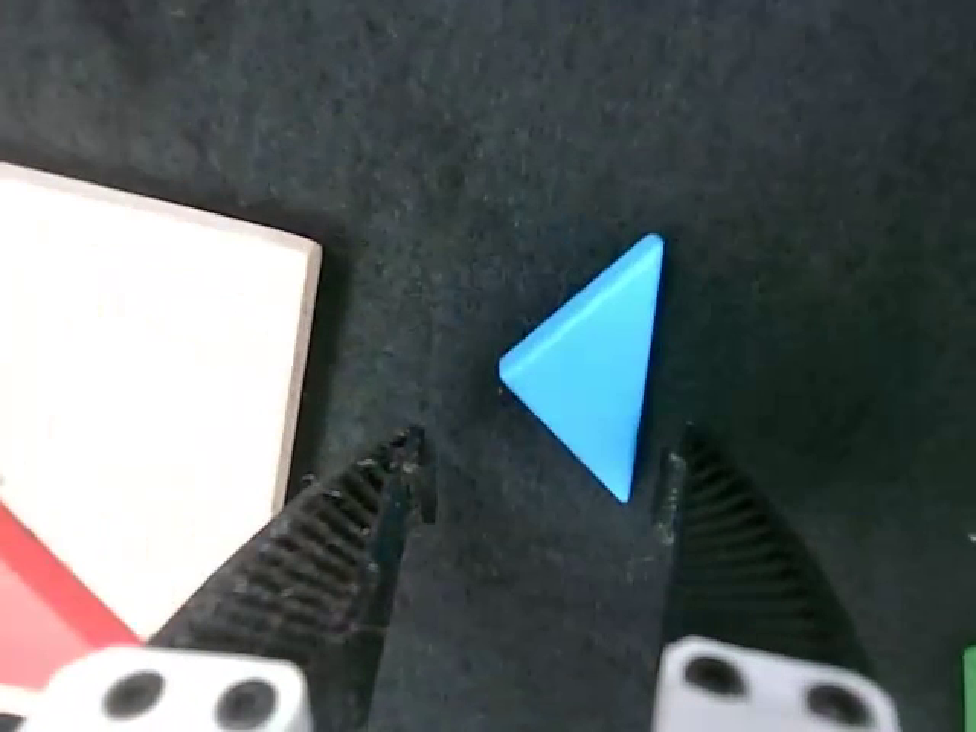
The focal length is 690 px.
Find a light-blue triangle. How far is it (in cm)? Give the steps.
Pixel: (577, 369)
Edge pixels: (511, 350), (647, 369)
Size in the image = √((647 − 511)² + (369 − 350)²) = 137 px
True size ≈ 2.4 cm
Distance from the camera = focal length × true size ÷ size in the image = 690 × 2.4 ÷ 137 = 12.1 cm
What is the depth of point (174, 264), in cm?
11.9
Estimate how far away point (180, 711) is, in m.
0.072
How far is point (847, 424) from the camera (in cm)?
13.0
